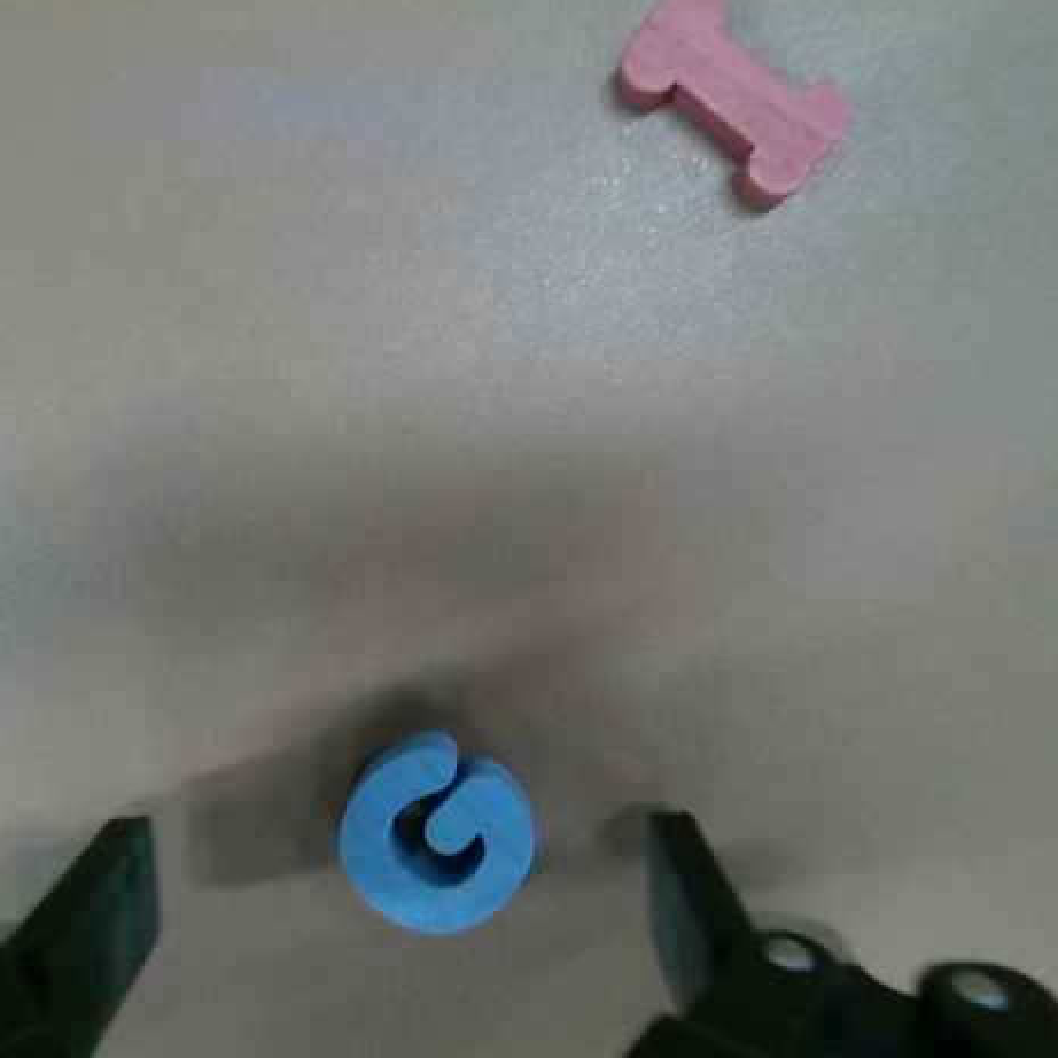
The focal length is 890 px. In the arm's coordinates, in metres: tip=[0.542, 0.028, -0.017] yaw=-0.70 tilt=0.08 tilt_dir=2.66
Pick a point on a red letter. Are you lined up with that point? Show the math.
Red letter: pixel (737, 86)
Where the gripper would land: (403, 834)
Gap right in the picture ≈ 0.053 m
Gap up in the picture ≈ 0.125 m
Picture right, in the arm's axes = (cos(yaw), sin(yaw)) = (cos(-0.70), sin(-0.70)) = (0.765, -0.644)
Picture up, in the arm's axes = (-sin(yaw), cos(yaw)) = (0.644, 0.765)
Move = gap right * picture right + gap up * picture up = 0.053 * (0.765, -0.644) + 0.125 * (0.644, 0.765) = (0.121, 0.061) m
New position = tip + move = (0.542, 0.028) + (0.121, 0.061) = (0.663, 0.089) m
Length of the move = sqrt(0.121^2 + 0.061^2) = 0.136 m
Lined up (within 0.02 m)? 0.136 >= 0.02, so no
